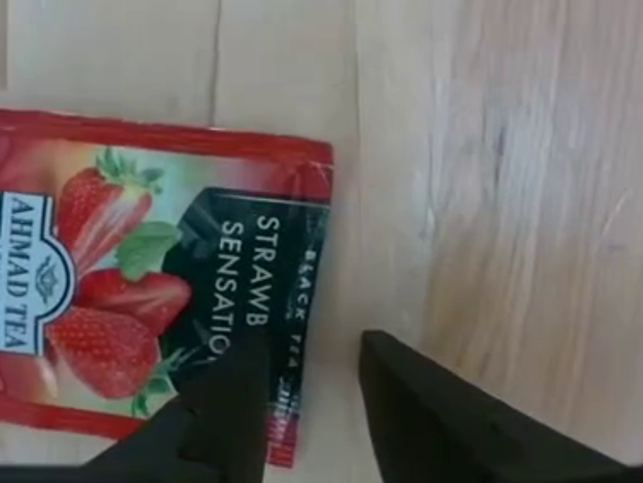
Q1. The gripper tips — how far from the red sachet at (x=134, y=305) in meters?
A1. 0.037m

